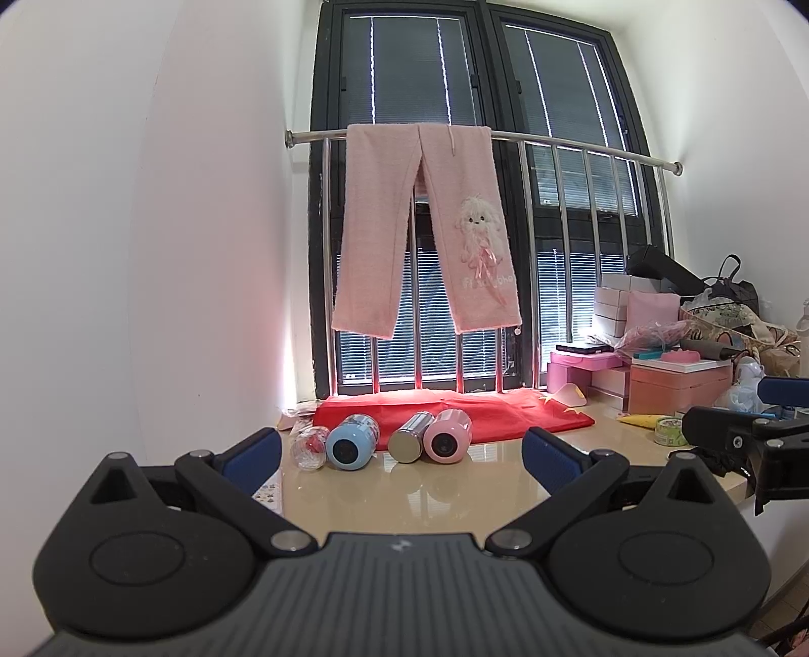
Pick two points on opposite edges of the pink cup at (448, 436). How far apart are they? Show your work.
True span: about 8.2 cm
Edge pixels: (423, 436), (470, 436)
Span in the image = 470 - 423 = 47 px
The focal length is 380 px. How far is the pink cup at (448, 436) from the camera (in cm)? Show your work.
Depth = focal length * true span / span in the image = 380 * 8.2 / 47 = 66.3 cm
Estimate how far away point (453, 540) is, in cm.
6.0
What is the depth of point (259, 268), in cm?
83.9
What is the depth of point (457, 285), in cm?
106.5
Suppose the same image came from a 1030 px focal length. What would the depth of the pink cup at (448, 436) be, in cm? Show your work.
Depth = focal length * true span / span in the image = 1030 * 8.2 / 47 = 179.7 cm
